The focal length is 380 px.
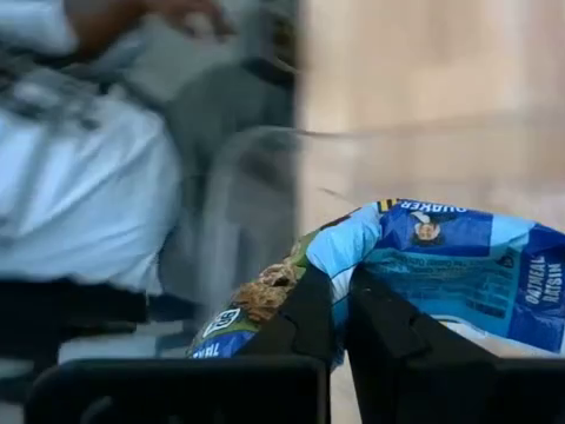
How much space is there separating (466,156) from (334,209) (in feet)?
0.34

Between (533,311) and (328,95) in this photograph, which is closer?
(533,311)

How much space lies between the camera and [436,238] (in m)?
0.10

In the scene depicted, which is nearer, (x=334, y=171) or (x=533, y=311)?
(x=533, y=311)

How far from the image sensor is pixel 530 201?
0.724 ft

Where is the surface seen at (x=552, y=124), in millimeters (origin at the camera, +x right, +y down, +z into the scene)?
(162, -53, 220)

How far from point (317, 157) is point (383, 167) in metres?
0.06

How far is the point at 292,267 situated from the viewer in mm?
100

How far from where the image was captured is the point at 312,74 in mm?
344

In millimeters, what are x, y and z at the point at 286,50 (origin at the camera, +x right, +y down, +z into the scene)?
(4, -138, 324)

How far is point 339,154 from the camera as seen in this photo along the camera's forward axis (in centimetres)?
31.1

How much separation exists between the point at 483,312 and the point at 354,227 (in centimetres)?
5.1

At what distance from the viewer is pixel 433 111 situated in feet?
0.88

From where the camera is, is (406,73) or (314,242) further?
(406,73)

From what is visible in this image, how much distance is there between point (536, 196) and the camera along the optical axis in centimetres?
21.9

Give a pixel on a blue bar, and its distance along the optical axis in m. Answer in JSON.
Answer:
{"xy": [456, 271], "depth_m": 0.109}

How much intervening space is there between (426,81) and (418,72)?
0.01 m

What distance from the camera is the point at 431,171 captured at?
26.1 cm
